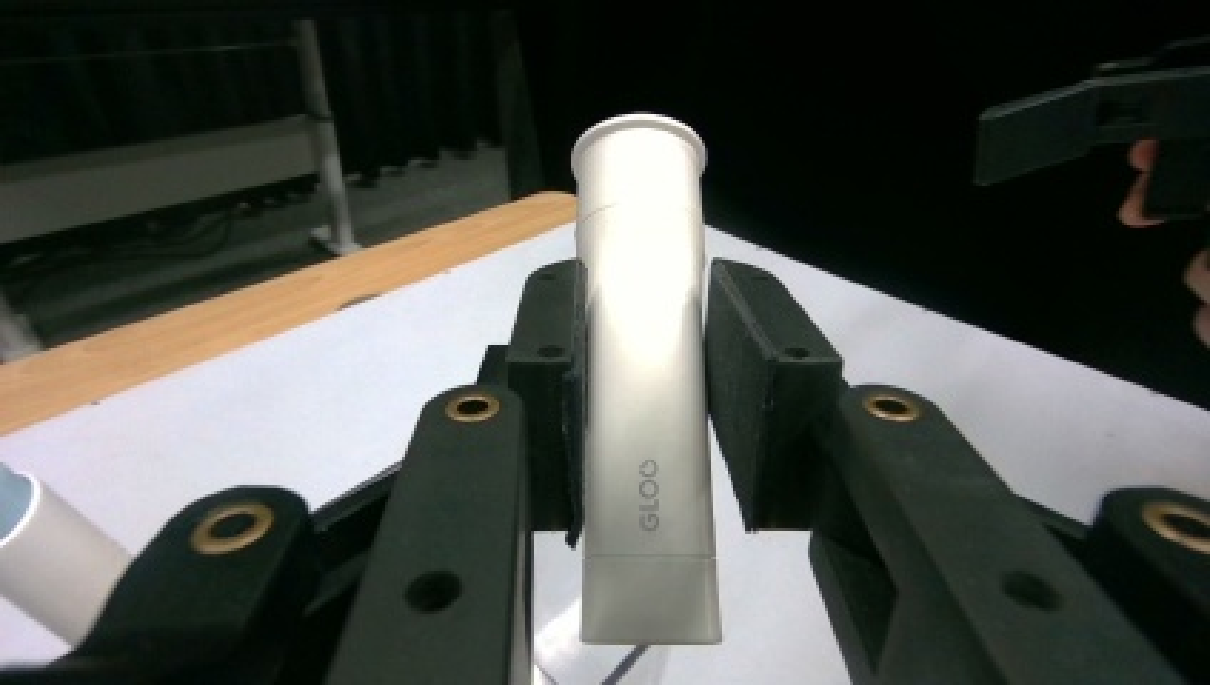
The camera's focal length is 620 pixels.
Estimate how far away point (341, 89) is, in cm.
208.0
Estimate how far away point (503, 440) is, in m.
0.069
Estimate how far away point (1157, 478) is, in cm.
29.2
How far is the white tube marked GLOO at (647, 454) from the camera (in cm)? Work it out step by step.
True size ~ 8.4 cm
Opposite edges: (639, 115), (652, 642)
Size in the image = sqrt((652 - 639)**2 + (642 - 115)**2) = 527 px
Distance from the camera = focal length * true size / size in the image = 620 * 8.4 / 527 = 9.9 cm
